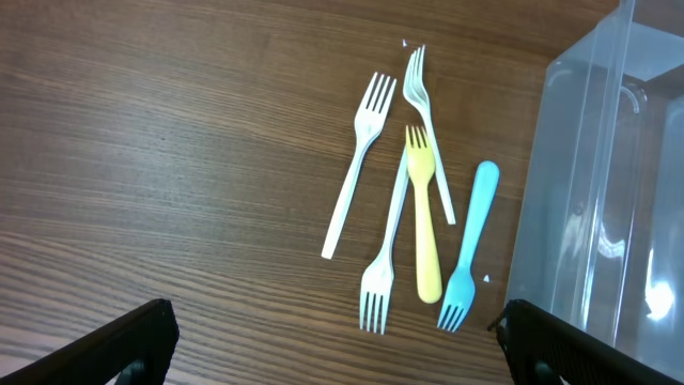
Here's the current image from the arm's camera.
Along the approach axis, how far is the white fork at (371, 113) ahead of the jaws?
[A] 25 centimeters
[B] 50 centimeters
[A] 25 centimeters

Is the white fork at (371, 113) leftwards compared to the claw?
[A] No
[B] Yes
[A] No

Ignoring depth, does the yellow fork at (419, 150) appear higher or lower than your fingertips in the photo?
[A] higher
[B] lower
[A] higher

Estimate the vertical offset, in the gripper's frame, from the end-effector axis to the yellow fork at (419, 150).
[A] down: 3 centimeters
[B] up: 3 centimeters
[A] down: 3 centimeters

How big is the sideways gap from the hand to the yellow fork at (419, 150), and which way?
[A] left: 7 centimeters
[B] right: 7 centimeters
[B] right: 7 centimeters

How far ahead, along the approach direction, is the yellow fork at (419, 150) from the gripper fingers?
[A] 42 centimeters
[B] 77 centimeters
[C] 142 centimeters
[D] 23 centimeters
[D] 23 centimeters

